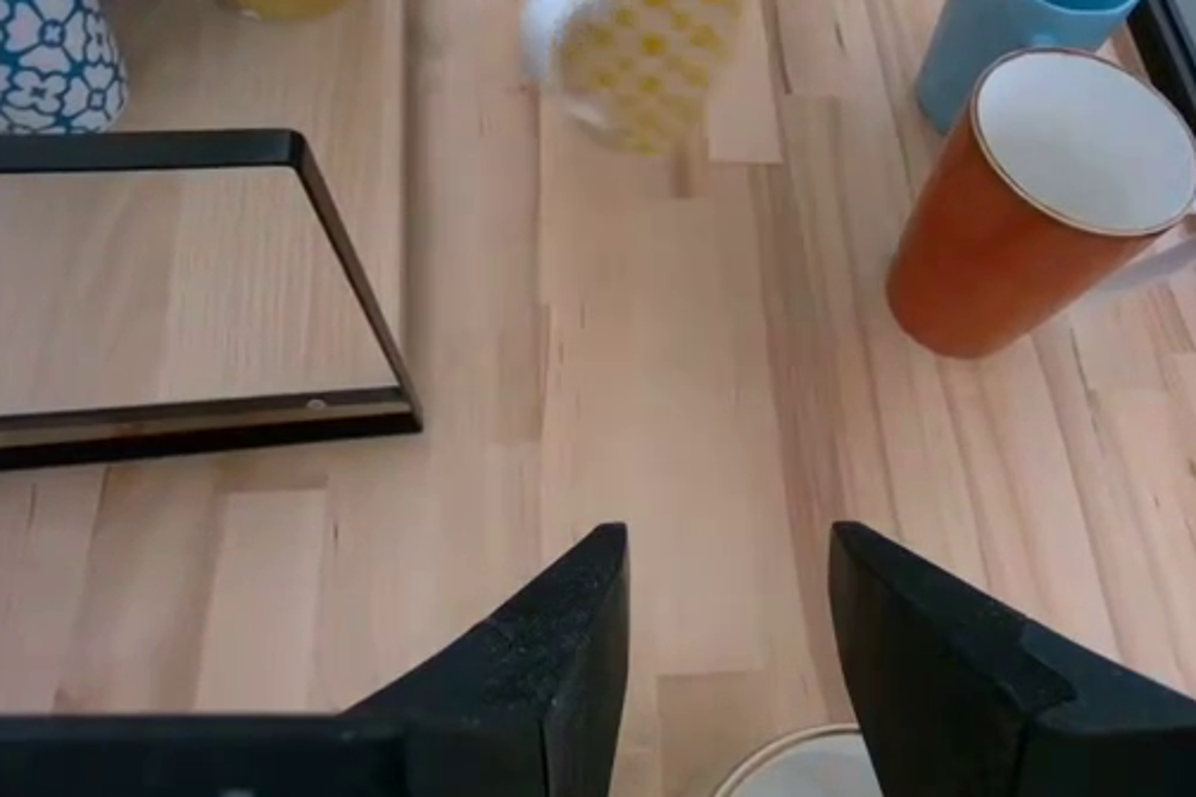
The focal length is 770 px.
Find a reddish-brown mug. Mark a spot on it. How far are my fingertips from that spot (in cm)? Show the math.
Where the fingertips would meet: pixel (747, 548), depth ≈ 10.9 cm
Reddish-brown mug: pixel (1068, 174), depth ≈ 29.5 cm
Forward = object depth − fingertip depth = 29.5 − 10.9 = 18.6 cm
Right of the fingertips ≈ 14.2 cm
Down from the fingertips ≈ -11.2 cm
Straight-line distance = √(forward² + right² + down²) = √(18.6² + 14.2² + (-11.2)²) = 25.9 cm
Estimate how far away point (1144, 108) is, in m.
0.311
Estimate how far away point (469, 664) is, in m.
0.065
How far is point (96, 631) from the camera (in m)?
0.300
